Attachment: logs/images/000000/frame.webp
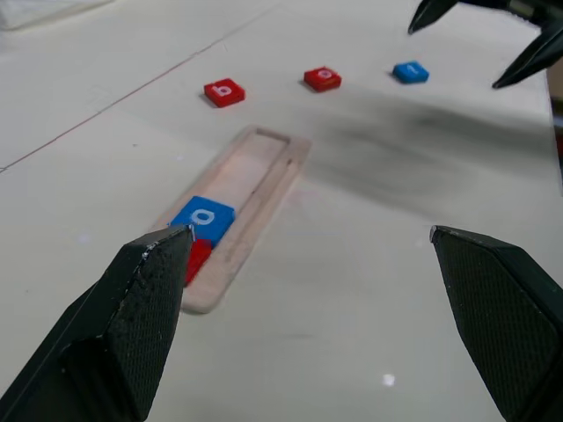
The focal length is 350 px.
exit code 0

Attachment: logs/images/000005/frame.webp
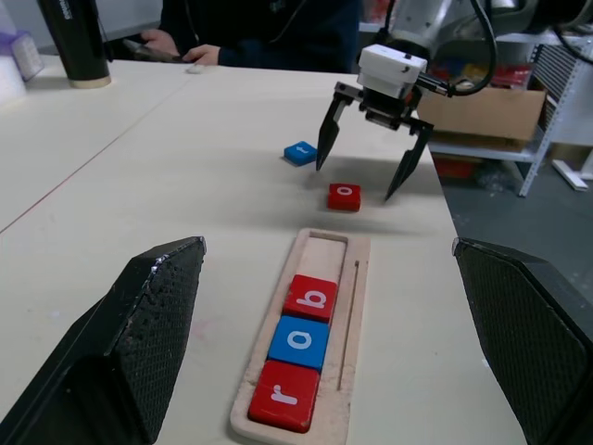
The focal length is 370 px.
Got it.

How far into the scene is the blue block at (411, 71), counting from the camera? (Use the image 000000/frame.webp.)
Judging by eye, the blue block at (411, 71) is 41.0cm from the camera.
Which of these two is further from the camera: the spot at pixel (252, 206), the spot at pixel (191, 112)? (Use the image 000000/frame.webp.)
When the spot at pixel (252, 206) and the spot at pixel (191, 112) are compared by camera distance, the farther is the spot at pixel (191, 112).
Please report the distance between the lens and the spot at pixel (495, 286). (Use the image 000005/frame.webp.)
The z-distance from the camera to the spot at pixel (495, 286) is 8.3cm.
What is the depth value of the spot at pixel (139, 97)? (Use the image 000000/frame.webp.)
The distance from the camera to the spot at pixel (139, 97) is 34.0cm.
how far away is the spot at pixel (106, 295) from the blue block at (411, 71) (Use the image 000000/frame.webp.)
The blue block at (411, 71) and the spot at pixel (106, 295) sit about 43.2cm from each other.
